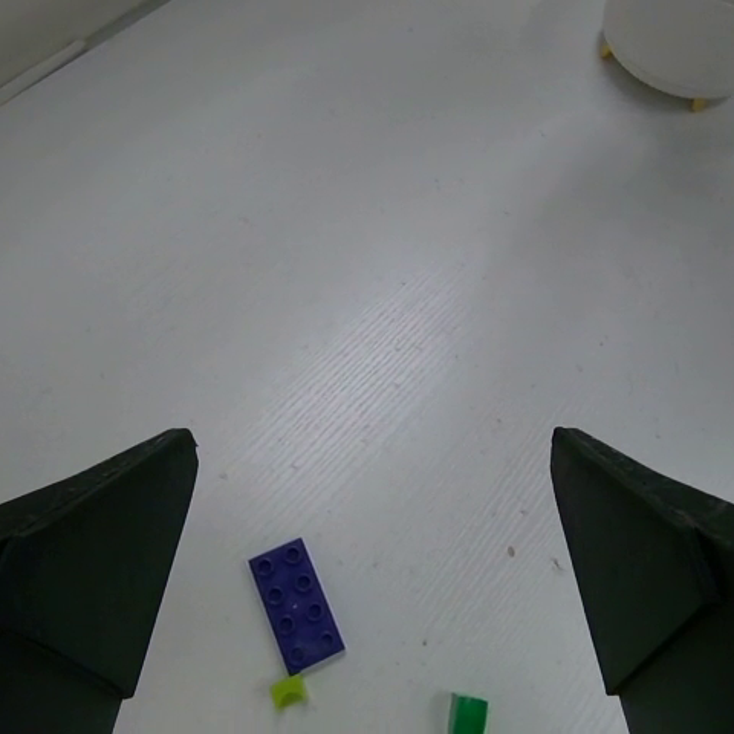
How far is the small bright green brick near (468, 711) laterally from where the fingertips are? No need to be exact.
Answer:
44 mm right.
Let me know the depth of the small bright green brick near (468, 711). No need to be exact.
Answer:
299 mm.
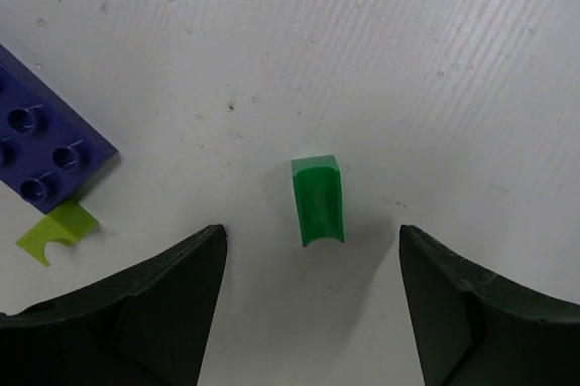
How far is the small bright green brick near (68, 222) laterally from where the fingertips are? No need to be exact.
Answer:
82 mm left.
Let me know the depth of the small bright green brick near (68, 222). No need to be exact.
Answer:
133 mm.
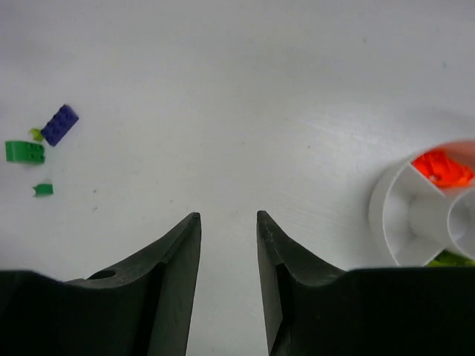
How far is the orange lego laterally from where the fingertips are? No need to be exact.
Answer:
219 mm right.
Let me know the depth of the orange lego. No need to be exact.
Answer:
304 mm.
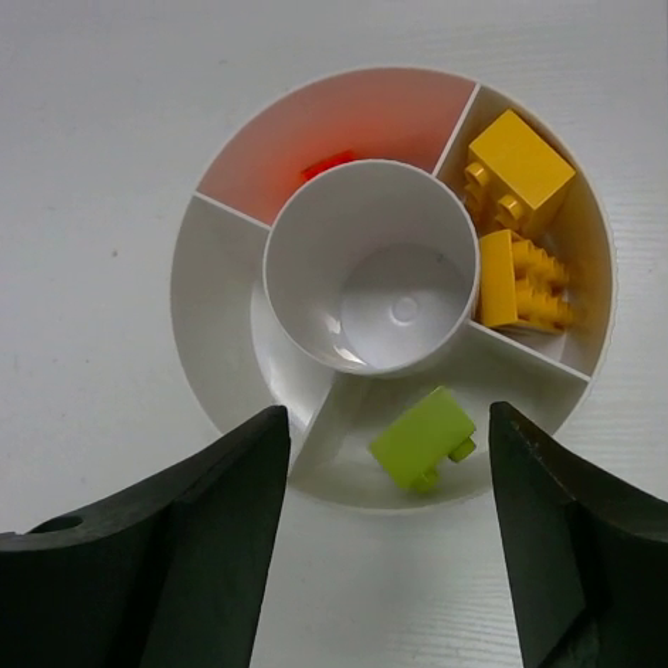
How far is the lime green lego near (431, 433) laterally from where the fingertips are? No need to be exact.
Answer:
13 mm right.
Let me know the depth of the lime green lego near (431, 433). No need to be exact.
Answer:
185 mm.
